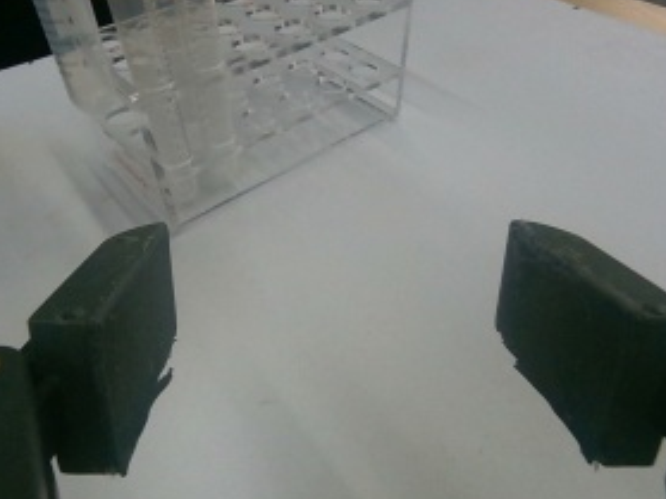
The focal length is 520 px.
the point at (x=578, y=316) or the point at (x=168, y=89) nearer to camera
Answer:
the point at (x=578, y=316)
the point at (x=313, y=297) or the point at (x=142, y=294) nearer to camera
Answer:
the point at (x=142, y=294)
the point at (x=433, y=345) or the point at (x=206, y=204) nearer to camera
Answer:
the point at (x=433, y=345)
What's the distance to the point at (x=87, y=82) from the camera position?
Answer:
0.233m
If I drew a straight line from the point at (x=168, y=89) to the point at (x=87, y=82), how long would it be?
Answer:
0.051m
